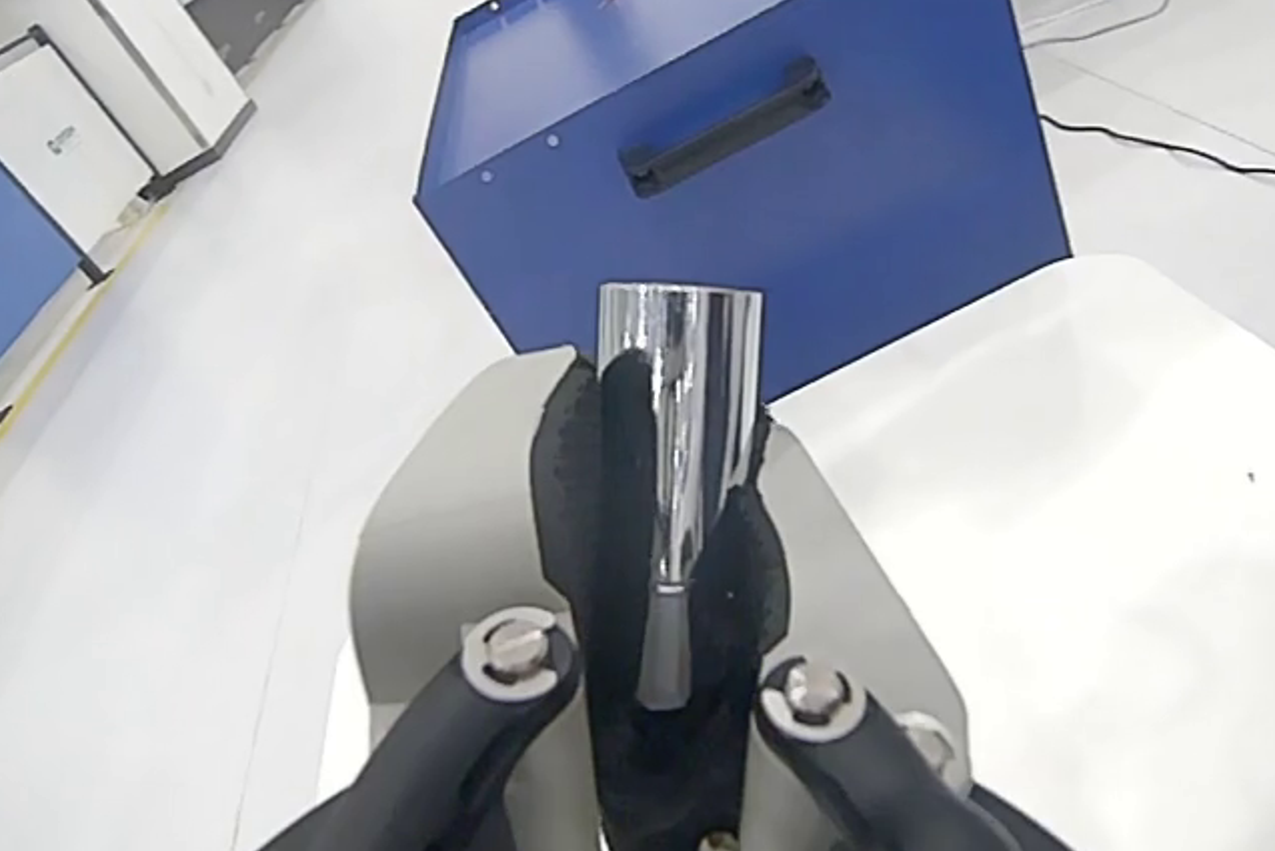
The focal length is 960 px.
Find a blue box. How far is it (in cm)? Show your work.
Position in the image: (773, 85)
Edges: (464, 275), (1009, 7)
Size in the image = sqrt((1009 - 464)^2 + (275 - 7)^2) = 607 px
Physical size ≈ 40.0 cm
Distance = focal length * physical size / size in the image = 960 * 40.0 / 607 = 63.3 cm
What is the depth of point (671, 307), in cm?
10.7
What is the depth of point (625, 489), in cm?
11.1
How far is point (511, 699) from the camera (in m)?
0.080
